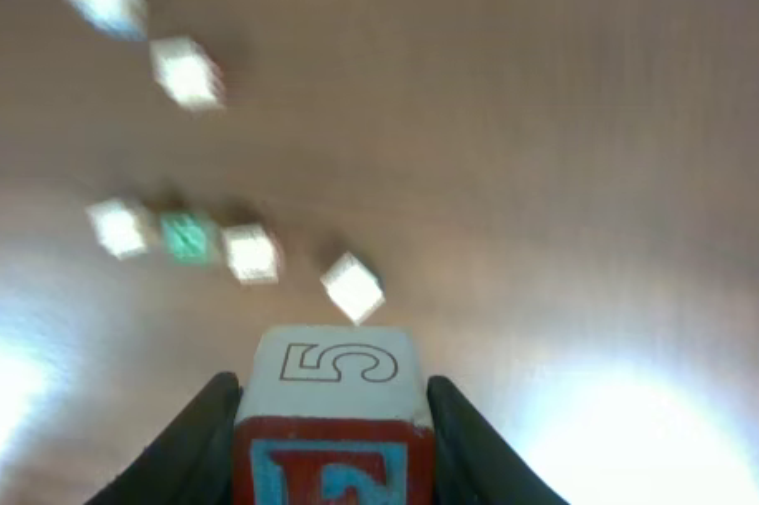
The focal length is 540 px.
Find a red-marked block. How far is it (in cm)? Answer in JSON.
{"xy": [335, 421], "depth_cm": 7.4}
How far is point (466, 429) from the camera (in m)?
0.072
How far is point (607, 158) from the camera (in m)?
0.385
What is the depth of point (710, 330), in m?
0.382
